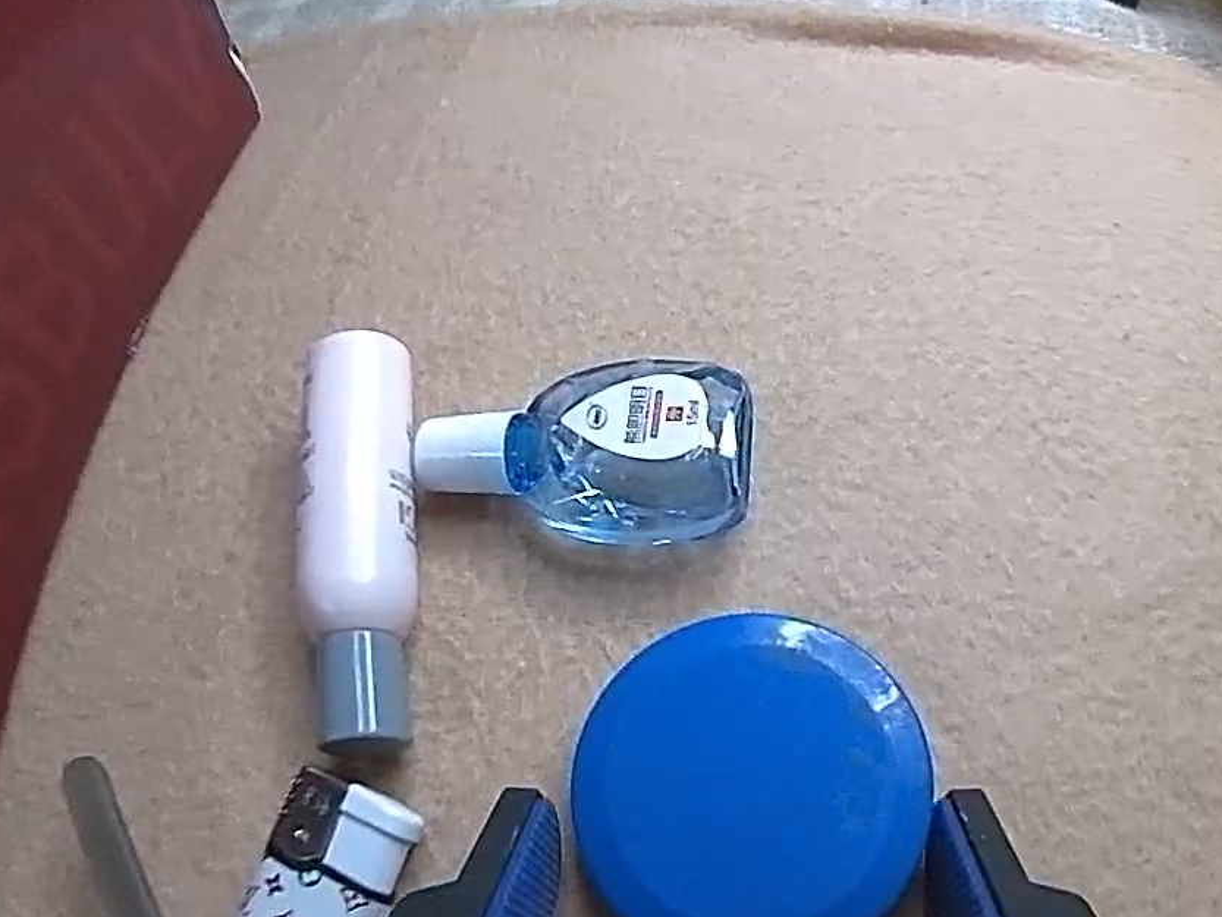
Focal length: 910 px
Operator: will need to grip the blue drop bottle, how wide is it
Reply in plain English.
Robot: That'd be about 29 mm.
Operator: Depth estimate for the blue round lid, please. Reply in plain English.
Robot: That's 121 mm.
